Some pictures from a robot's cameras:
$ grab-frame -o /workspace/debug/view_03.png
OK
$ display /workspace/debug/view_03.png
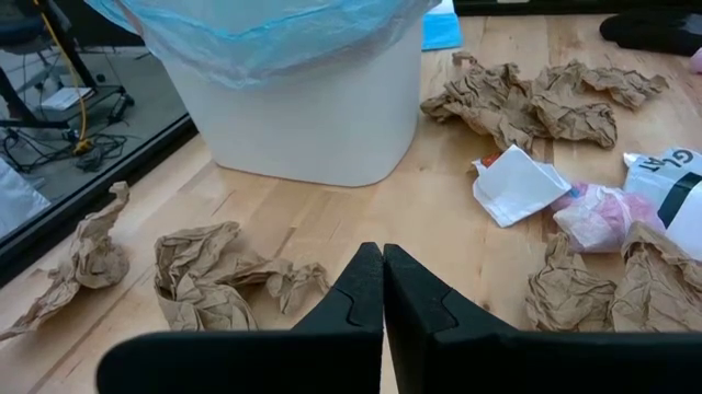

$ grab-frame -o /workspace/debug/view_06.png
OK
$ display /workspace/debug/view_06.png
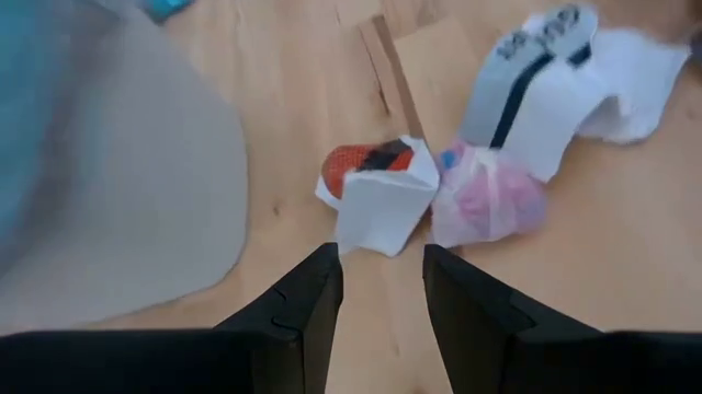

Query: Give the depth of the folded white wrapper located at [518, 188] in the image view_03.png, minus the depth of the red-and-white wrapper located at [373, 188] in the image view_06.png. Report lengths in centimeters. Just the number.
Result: 7.1
